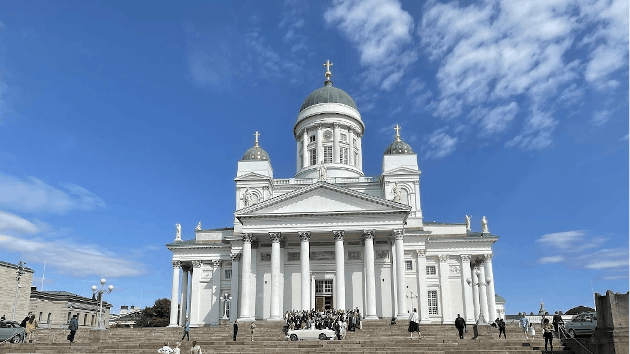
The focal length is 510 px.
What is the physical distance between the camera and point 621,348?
16.9 meters

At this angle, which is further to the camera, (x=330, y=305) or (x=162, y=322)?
(x=162, y=322)

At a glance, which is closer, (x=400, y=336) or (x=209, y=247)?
(x=400, y=336)

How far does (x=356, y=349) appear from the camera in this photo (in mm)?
23094

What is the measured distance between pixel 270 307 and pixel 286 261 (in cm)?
411

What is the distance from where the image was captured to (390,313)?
4066 centimetres

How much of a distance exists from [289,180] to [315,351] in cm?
2970

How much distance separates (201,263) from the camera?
47250mm

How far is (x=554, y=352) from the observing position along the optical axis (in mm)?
20578

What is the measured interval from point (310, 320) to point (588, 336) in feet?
53.0

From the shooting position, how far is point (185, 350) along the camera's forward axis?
24.4m

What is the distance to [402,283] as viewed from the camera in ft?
124

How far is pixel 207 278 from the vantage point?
4700cm

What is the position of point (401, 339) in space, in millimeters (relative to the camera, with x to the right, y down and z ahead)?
(4404, 8283, 25859)

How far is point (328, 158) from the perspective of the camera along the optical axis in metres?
53.5

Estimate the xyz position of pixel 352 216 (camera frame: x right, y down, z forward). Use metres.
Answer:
(2.93, 3.02, 39.19)

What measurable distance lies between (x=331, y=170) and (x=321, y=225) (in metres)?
13.2

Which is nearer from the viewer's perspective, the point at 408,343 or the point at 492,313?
the point at 408,343

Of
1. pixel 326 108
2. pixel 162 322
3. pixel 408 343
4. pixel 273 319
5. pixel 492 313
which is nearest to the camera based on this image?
pixel 408 343

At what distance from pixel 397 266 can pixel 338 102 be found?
22.7m

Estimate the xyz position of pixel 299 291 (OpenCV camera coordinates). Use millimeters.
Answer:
(-1259, 9416, 41719)

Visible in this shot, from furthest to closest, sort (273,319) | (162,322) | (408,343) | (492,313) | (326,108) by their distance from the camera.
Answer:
(162,322) > (326,108) > (492,313) > (273,319) > (408,343)

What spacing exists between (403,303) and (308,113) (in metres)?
25.7
